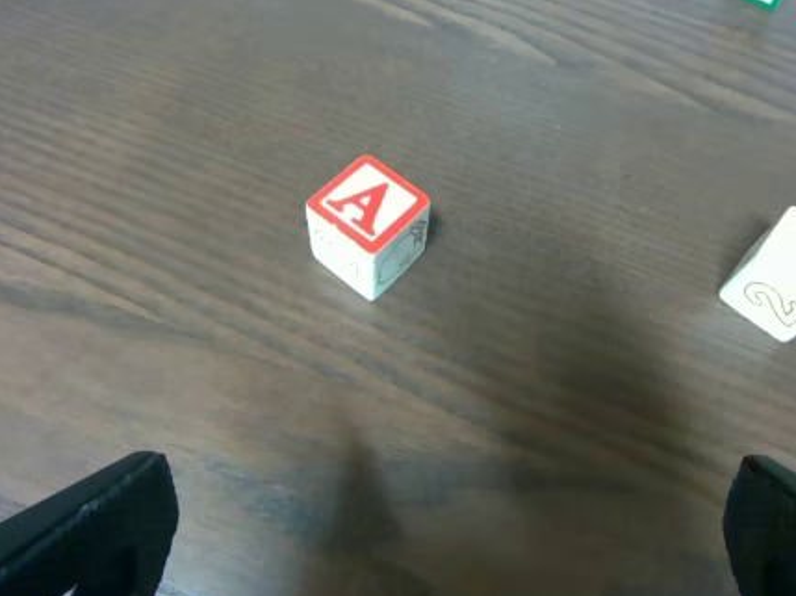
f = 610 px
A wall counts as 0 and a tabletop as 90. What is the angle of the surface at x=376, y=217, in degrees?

Approx. 89 deg.

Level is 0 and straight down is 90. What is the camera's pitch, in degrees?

Approx. 62 deg.

